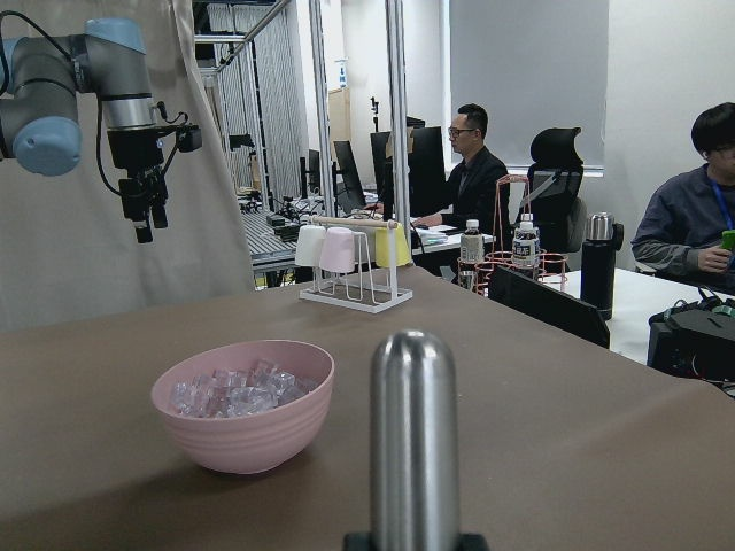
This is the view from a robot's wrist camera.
Prompt: Guess how far point 704,297 is from the lens. Answer in m.
Response: 1.042

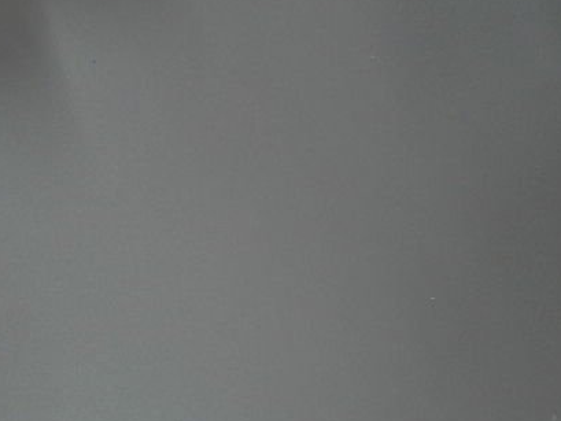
Prompt: Guess how far point 516,158 is from the lens. Answer in m.
Response: 0.363

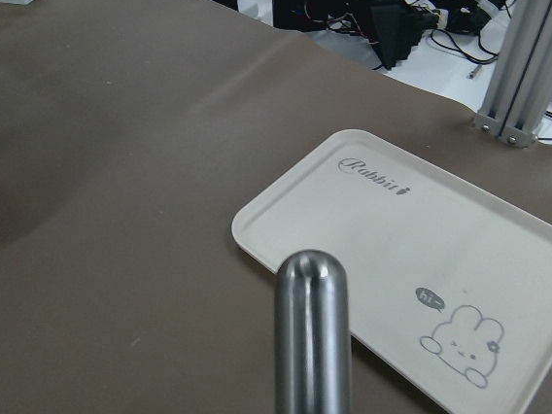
Prompt: Guess how far point 66,165 is from the lens. Answer in m.
Response: 0.573

